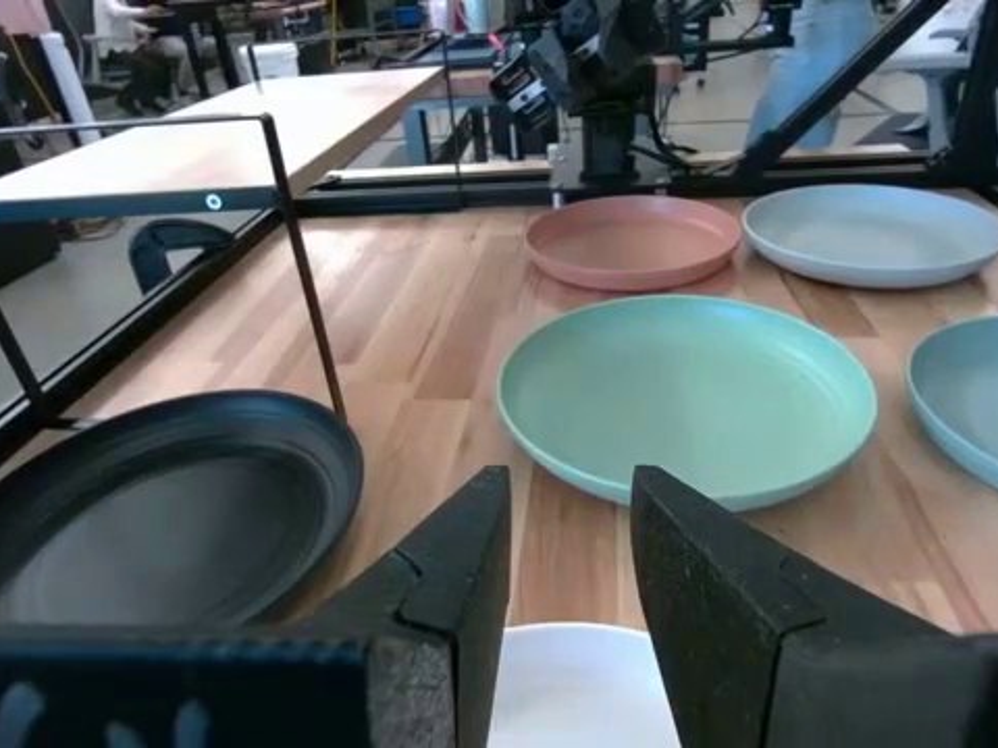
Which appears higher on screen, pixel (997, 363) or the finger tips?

pixel (997, 363)

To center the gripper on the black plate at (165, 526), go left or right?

left

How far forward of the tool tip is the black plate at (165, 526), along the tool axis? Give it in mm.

195 mm

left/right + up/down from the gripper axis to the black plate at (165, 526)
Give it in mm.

left: 189 mm, down: 130 mm

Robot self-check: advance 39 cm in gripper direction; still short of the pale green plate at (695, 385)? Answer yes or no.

no

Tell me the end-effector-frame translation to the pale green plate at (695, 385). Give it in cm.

right: 9.8 cm, down: 8.9 cm, forward: 29.2 cm

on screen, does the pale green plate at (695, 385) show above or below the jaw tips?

above

